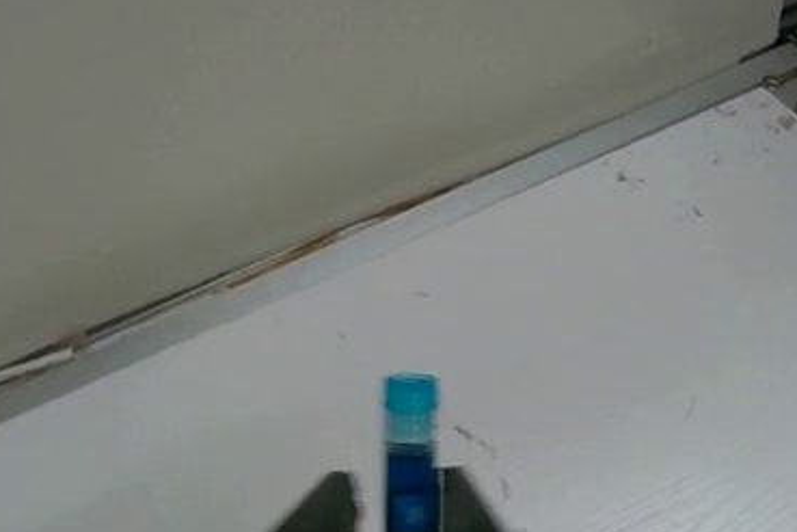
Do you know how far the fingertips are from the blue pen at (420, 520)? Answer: approx. 3.2 cm
